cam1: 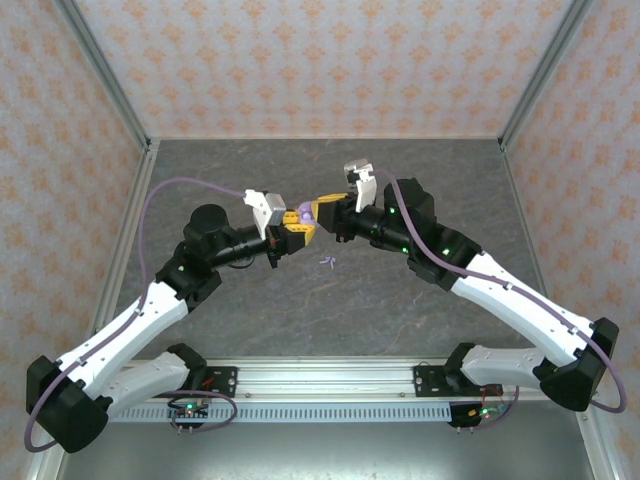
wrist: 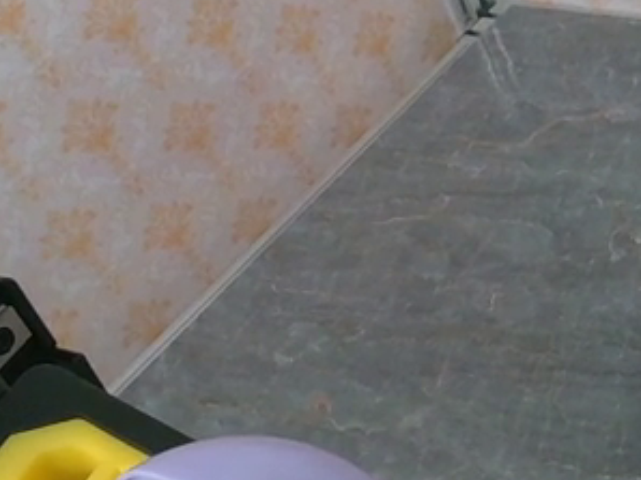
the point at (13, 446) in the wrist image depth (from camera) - 13.9 cm
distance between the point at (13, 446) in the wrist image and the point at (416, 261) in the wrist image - 51.9 cm
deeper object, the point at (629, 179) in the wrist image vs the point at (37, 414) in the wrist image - The point at (629, 179) in the wrist image
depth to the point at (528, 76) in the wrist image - 74.1 cm
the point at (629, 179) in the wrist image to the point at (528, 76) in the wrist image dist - 17.5 cm
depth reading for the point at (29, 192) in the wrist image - 68.7 cm
